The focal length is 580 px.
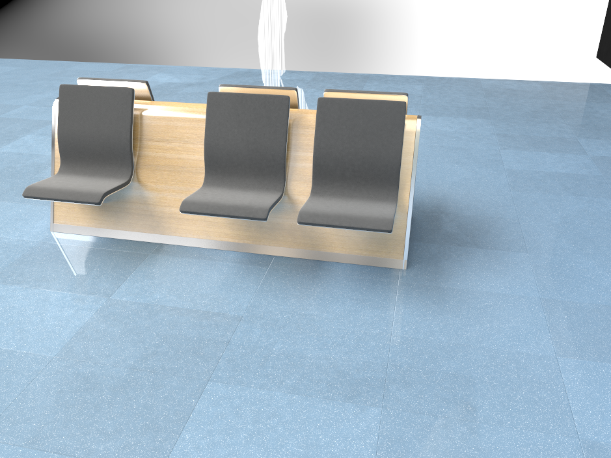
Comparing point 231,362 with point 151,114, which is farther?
point 151,114

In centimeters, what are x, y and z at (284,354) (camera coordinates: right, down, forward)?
(-10, 57, 261)

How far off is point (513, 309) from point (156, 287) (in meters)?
1.88

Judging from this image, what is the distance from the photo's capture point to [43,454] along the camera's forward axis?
209 centimetres

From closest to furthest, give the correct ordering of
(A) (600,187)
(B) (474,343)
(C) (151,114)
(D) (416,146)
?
1. (B) (474,343)
2. (D) (416,146)
3. (C) (151,114)
4. (A) (600,187)

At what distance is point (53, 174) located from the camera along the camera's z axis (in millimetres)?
3665

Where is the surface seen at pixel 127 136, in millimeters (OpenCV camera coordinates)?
(-1072, -559, 3465)

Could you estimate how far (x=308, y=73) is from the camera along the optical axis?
321 inches

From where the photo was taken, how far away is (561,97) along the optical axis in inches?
272

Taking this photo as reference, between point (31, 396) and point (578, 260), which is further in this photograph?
point (578, 260)

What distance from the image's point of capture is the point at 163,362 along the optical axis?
2559mm

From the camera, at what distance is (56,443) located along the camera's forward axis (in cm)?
214

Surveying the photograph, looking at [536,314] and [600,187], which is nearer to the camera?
[536,314]

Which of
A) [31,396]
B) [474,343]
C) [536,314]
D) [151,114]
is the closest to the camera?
[31,396]

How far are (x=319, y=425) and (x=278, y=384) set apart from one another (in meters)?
0.28

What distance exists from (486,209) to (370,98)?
1.27m

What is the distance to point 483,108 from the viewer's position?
255 inches

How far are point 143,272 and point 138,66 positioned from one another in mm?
6243

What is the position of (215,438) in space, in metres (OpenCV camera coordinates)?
(-0.34, 0.79, 2.17)

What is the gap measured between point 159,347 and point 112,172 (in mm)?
1360

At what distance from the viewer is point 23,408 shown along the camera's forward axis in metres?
2.30

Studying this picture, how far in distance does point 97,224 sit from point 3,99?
421cm

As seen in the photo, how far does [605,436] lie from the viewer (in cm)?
219
